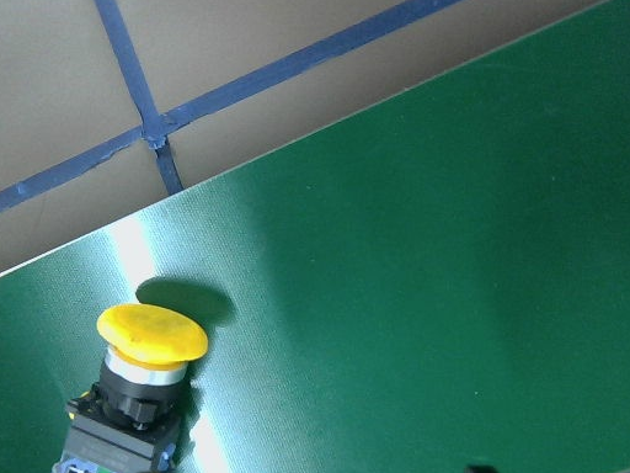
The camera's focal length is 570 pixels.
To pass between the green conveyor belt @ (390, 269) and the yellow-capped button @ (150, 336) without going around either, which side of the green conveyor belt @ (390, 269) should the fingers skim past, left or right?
Left.
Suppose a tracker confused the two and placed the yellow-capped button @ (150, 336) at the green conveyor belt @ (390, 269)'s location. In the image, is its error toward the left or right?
Right.
